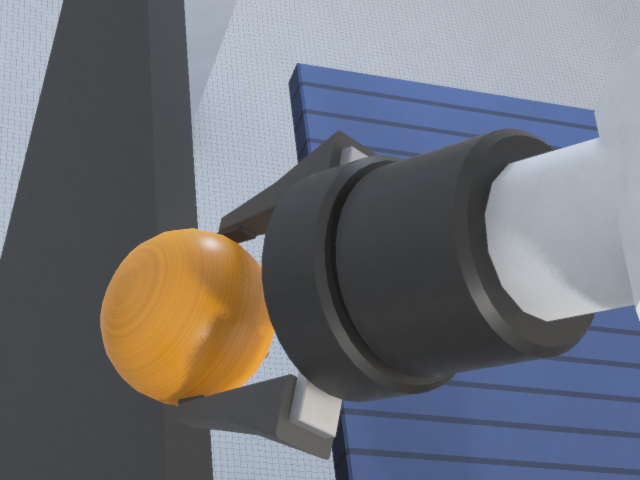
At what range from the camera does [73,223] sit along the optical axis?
0.938 metres

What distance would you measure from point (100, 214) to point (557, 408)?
39.9cm

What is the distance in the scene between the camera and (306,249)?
0.474 metres

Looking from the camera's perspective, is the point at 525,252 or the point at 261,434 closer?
the point at 525,252

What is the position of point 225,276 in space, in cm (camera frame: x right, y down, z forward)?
(-3.6, 1.4, 54.9)

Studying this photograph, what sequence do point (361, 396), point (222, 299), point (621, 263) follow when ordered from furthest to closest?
point (222, 299), point (361, 396), point (621, 263)

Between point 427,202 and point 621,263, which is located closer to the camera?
point 621,263

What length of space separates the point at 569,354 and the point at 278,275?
2.134ft

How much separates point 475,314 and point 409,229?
0.034 m

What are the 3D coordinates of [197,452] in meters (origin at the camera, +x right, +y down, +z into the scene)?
(-0.051, 0.089, 0.605)

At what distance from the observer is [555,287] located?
429mm

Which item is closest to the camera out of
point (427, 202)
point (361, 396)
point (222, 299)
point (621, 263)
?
point (621, 263)

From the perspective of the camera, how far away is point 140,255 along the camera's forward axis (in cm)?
56.1

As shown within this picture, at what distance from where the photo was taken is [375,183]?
47.3 cm

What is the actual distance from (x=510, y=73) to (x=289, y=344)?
6.761 feet

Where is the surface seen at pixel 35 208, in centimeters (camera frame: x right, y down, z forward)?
(-22.8, -2.5, 115.4)

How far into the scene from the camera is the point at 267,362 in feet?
6.399

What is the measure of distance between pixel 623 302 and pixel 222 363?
178mm

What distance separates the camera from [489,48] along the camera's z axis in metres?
2.517

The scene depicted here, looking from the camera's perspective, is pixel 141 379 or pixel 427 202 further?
pixel 141 379

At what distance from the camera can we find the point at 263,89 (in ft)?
7.466

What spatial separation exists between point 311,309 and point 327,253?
19 millimetres

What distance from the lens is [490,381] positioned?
1.054m
